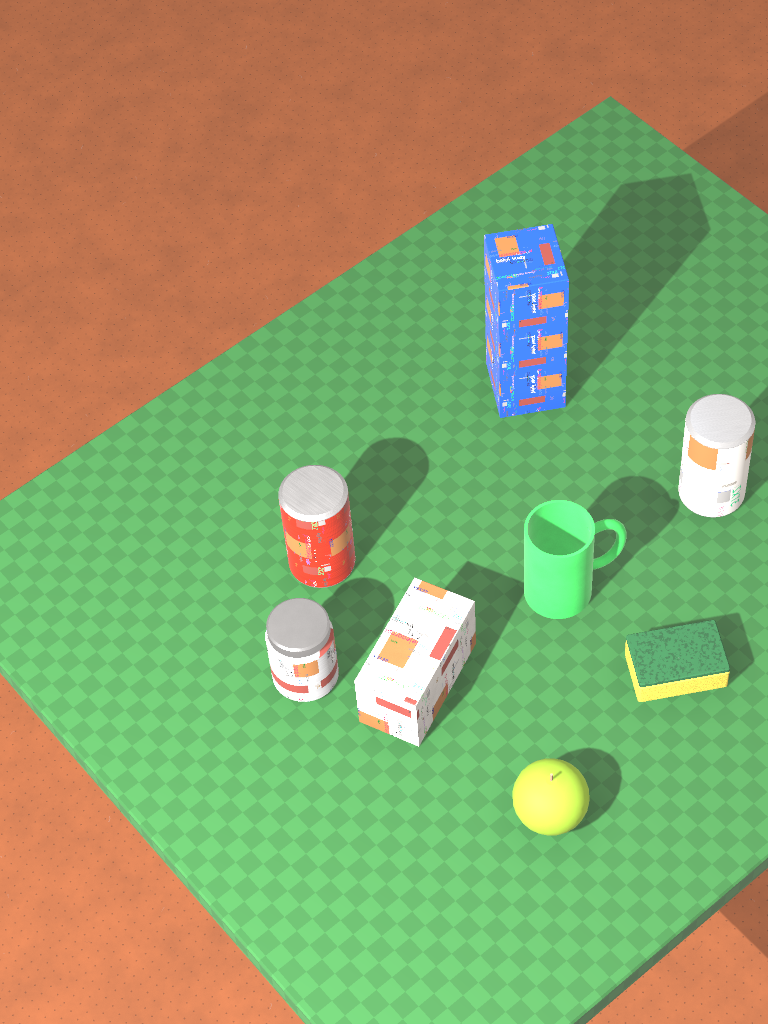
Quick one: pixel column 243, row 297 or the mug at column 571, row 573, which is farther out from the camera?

pixel column 243, row 297

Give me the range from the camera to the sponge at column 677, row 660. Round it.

7 feet

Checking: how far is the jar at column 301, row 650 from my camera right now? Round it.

6 feet

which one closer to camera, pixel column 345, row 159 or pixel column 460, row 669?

pixel column 460, row 669

